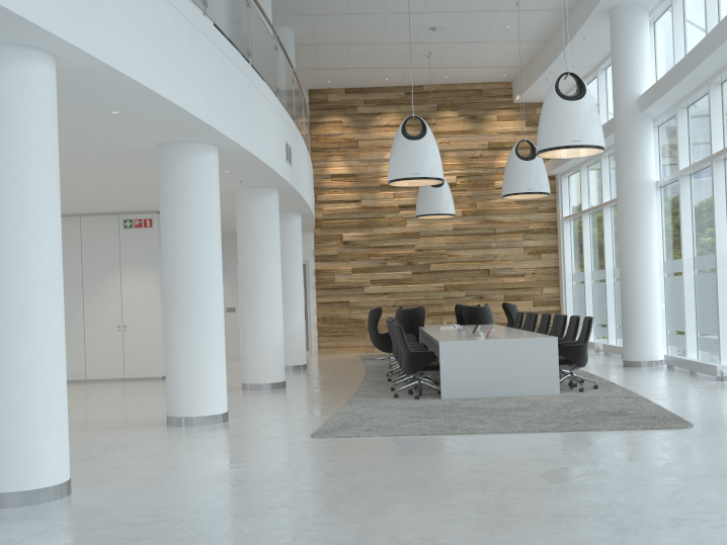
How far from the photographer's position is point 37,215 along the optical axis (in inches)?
246

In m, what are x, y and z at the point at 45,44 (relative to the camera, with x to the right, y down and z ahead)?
(-2.15, -1.54, 6.26)

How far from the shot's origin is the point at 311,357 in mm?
21634

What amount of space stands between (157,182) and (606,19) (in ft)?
27.7

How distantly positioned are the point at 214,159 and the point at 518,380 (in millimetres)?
4590

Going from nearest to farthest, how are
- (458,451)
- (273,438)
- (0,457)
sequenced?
(0,457) → (458,451) → (273,438)

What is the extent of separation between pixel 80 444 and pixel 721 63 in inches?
364

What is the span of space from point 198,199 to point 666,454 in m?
5.63

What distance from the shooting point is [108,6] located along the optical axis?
22.5 feet

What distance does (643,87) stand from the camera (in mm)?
15009

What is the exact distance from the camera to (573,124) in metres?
11.1

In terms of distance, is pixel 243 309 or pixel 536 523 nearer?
pixel 536 523

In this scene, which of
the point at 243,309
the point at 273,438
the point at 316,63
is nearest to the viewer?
the point at 273,438

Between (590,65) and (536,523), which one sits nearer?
(536,523)

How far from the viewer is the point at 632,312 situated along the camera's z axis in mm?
14949

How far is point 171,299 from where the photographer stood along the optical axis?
992 centimetres

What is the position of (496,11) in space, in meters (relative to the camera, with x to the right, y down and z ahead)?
(2.53, -4.95, 17.02)

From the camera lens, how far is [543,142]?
11.3 meters

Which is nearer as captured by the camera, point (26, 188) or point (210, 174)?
point (26, 188)

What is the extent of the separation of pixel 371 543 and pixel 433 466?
215 centimetres

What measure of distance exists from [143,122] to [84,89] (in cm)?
139

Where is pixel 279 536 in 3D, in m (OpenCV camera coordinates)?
(-0.46, 1.46, 4.95)

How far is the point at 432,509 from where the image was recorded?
17.7 ft
